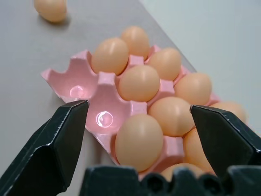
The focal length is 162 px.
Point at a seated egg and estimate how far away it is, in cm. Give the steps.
Pixel: (138, 141)
Edges: (117, 133), (161, 150)
Size in pixels = √((161 - 117)² + (150 - 133)²) = 47 px
Real size ≈ 3.7 cm
Depth = focal length × real size / size in pixels = 162 × 3.7 / 47 = 12.8 cm
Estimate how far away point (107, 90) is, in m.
0.158
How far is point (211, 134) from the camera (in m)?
0.081
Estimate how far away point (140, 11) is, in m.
0.314
